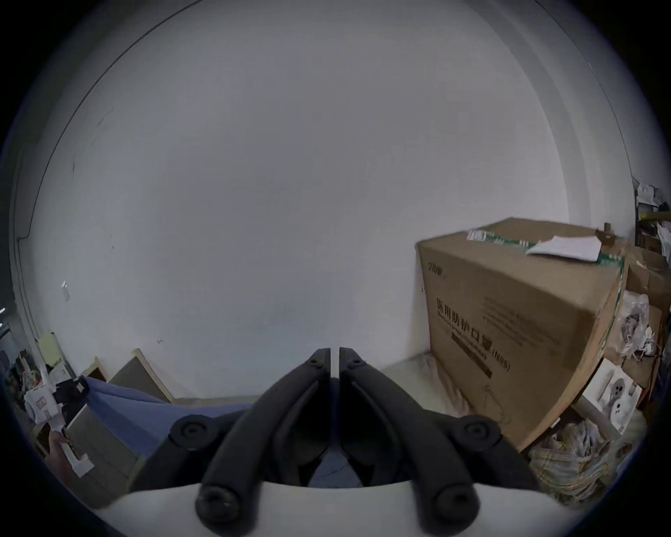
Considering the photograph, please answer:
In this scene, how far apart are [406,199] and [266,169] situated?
18.74 inches

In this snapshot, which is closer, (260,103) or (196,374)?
(260,103)

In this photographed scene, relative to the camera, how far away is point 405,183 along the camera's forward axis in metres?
0.602

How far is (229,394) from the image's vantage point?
2.590 ft

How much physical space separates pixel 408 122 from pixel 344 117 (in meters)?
0.224

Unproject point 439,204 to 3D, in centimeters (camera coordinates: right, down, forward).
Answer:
(37.6, -23.2, 62.8)

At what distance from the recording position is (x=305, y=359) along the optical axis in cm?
75.4

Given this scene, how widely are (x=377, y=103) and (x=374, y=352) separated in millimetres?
948

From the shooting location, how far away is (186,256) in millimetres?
619

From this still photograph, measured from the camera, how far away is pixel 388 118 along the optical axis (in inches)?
21.18

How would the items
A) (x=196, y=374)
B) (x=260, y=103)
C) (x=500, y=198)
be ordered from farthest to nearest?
(x=196, y=374), (x=500, y=198), (x=260, y=103)

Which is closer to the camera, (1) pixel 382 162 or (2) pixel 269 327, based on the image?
(1) pixel 382 162

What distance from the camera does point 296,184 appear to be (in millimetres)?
587

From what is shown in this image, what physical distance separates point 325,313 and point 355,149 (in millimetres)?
575

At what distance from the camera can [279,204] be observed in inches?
23.61

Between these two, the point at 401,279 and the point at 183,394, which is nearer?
the point at 401,279

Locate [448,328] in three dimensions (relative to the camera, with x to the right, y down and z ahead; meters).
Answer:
(0.381, 0.200, 0.582)

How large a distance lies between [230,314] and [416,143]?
3.045 ft

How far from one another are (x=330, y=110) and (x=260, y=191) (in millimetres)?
362

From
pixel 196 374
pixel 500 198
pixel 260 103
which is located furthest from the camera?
pixel 196 374

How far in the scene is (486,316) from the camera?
14.40 inches

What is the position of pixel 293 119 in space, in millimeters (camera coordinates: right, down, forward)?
(-139, -495, 526)

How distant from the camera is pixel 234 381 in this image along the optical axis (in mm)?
767
